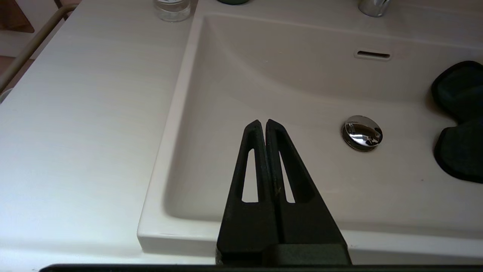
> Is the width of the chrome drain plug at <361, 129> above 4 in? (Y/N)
N
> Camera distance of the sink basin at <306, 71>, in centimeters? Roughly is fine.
44
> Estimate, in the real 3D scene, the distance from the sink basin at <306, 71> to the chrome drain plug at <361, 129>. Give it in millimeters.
143
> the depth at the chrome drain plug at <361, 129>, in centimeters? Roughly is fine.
43
